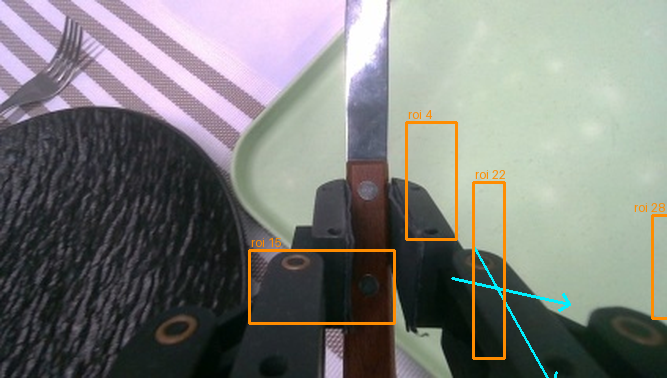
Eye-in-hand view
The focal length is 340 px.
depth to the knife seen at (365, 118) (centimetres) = 9.8
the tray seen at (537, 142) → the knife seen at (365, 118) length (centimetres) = 13.0
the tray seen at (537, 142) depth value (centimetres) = 18.2
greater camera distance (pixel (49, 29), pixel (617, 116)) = pixel (49, 29)
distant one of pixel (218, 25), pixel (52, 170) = pixel (218, 25)
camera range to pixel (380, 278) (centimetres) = 8.9
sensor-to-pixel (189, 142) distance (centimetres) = 18.0
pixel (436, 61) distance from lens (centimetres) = 20.3
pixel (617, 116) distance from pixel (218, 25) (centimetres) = 24.8
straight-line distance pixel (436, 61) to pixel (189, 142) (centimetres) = 14.9
